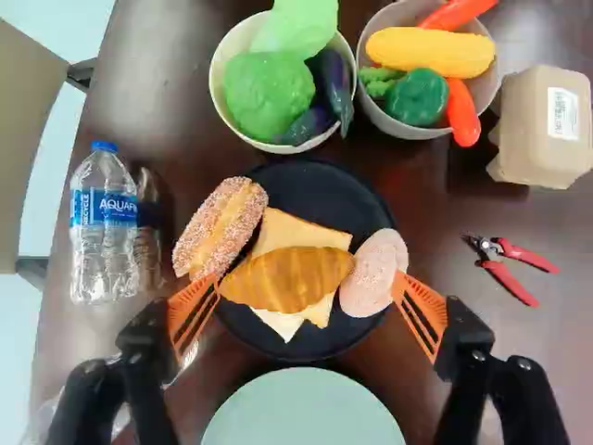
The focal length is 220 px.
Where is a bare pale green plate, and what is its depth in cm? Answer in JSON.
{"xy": [301, 413], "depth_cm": 27.4}
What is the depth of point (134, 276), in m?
0.282
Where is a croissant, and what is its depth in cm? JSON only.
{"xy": [289, 278], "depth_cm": 21.0}
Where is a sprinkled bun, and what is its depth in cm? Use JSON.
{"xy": [220, 229], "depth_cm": 23.2}
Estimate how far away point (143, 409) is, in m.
0.084
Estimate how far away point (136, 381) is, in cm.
9.3
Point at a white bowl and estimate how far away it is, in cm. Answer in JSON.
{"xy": [219, 98], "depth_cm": 24.7}
